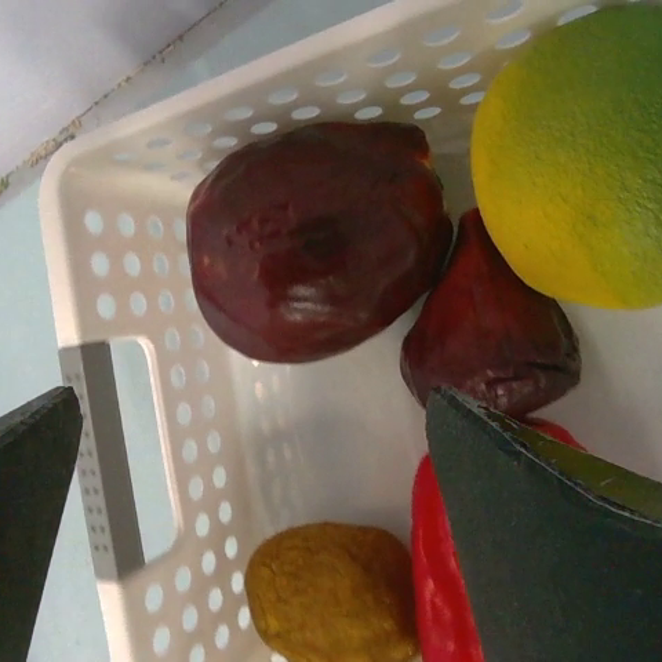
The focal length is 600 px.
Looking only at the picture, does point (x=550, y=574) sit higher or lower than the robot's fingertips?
lower
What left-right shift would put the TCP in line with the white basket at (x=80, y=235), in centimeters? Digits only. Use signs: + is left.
5.9
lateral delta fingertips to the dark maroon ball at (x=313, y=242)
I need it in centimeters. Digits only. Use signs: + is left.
-1.7
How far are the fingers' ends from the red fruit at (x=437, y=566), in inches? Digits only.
2.9
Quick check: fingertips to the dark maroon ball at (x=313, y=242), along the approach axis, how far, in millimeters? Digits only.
47
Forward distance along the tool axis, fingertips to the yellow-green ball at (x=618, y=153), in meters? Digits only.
0.033
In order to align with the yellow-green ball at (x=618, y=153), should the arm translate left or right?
right
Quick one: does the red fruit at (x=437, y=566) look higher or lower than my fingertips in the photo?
lower
